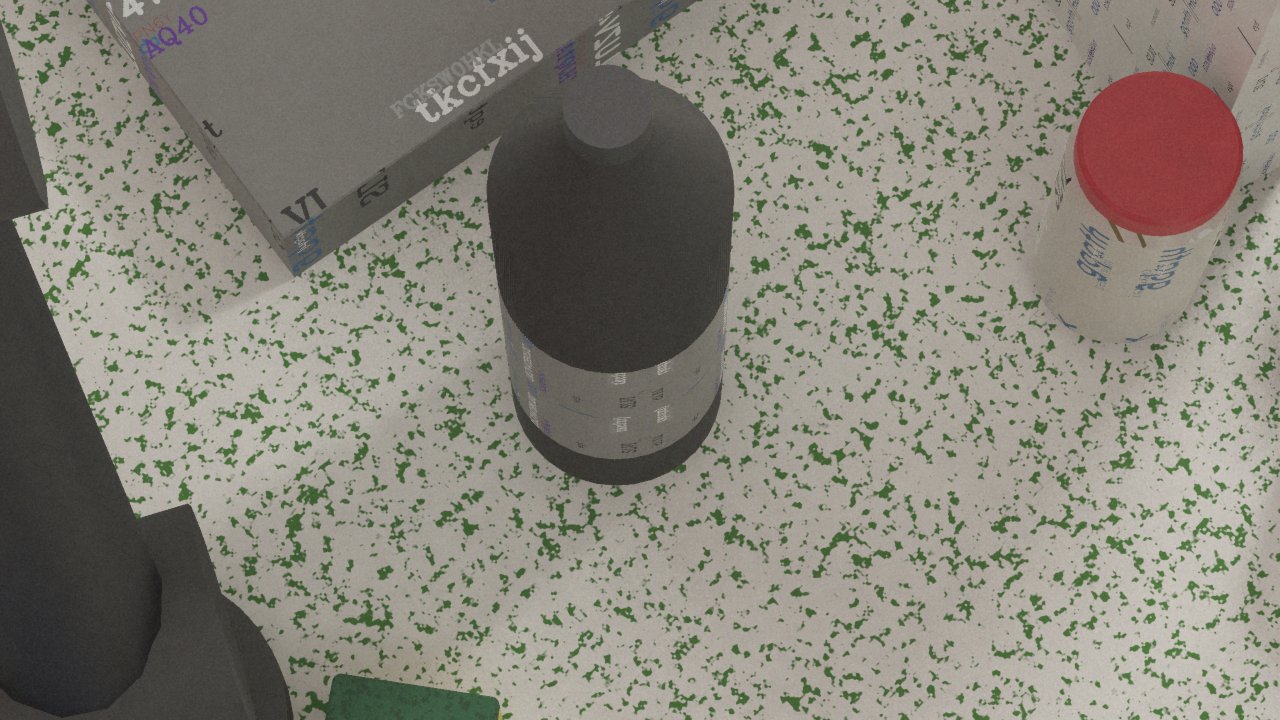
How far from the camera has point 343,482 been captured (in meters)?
1.427

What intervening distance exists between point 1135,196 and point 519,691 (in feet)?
1.055

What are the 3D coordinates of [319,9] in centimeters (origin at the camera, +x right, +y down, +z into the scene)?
(-13.4, -14.7, 143.8)

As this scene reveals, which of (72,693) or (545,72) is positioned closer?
(72,693)

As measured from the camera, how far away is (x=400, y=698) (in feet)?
4.474

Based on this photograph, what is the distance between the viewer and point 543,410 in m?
1.359

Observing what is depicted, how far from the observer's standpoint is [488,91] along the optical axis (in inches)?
56.17

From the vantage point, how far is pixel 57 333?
1092 mm

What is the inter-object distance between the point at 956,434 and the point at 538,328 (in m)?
0.247

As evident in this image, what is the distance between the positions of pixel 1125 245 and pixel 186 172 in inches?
16.06

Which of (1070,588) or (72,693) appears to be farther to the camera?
(1070,588)

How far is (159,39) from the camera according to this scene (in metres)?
1.434

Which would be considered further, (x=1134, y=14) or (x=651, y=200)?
(x=1134, y=14)

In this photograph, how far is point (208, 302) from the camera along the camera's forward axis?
1.451m

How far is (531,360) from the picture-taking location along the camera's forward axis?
1.306 metres

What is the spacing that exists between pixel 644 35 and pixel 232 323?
21.7 centimetres

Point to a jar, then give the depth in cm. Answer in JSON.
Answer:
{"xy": [1137, 206], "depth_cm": 131.0}

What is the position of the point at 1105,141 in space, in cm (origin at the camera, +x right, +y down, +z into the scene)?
(17.8, -8.4, 131.8)
